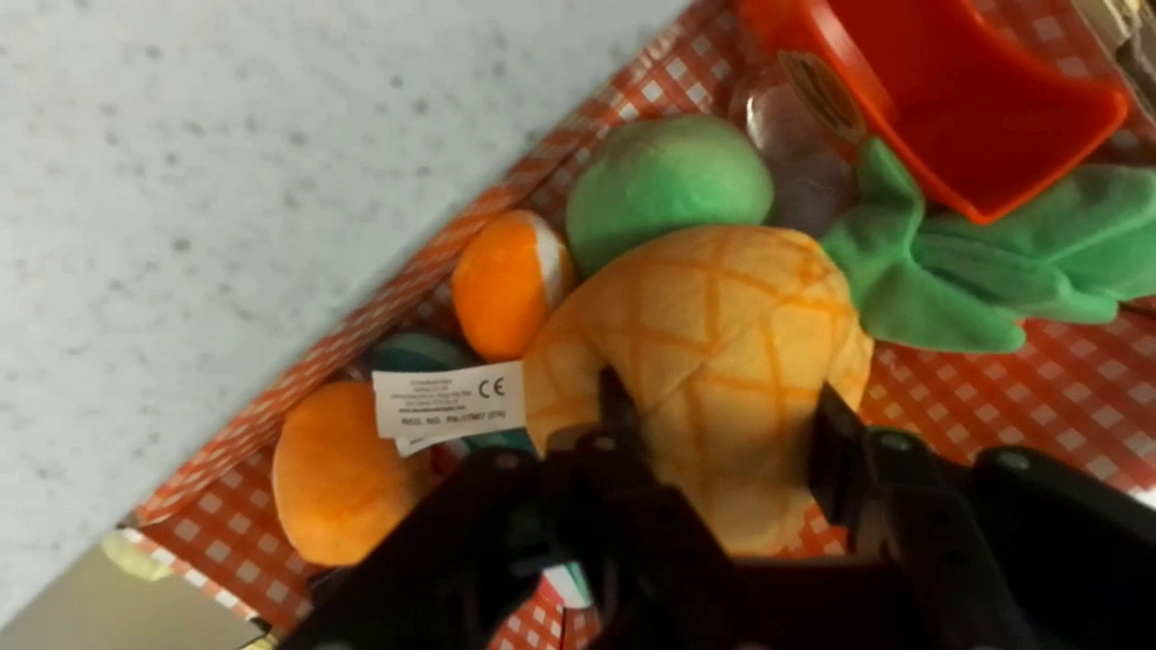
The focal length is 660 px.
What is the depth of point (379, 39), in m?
0.076
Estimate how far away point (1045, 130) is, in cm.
15.4
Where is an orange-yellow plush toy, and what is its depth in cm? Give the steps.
Location: (347, 486)
Edges: (281, 521), (382, 438)
Size in the image = sqrt((382 - 281)^2 + (521 - 438)^2) = 131 px
True size ≈ 3.6 cm
Distance from the camera = focal length * true size / size in the image = 660 * 3.6 / 131 = 18.1 cm
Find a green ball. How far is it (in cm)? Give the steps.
Location: (675, 177)
Edges: (566, 213), (757, 154)
Size in the image = sqrt((757 - 566)^2 + (213 - 154)^2) = 200 px
True size ≈ 5.8 cm
Distance from the camera = focal length * true size / size in the image = 660 * 5.8 / 200 = 19.1 cm
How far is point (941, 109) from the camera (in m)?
0.174
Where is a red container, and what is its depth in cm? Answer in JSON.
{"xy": [908, 75], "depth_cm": 17.4}
